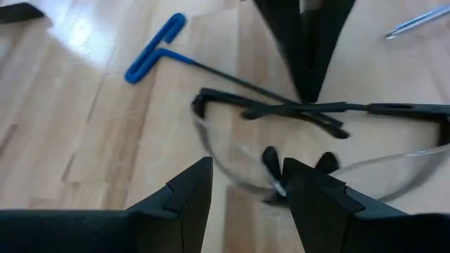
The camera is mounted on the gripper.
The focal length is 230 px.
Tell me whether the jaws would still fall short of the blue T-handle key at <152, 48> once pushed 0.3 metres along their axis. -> no
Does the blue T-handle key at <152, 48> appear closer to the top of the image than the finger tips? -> yes
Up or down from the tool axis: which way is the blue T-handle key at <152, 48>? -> up
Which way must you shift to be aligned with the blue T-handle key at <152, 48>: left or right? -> left
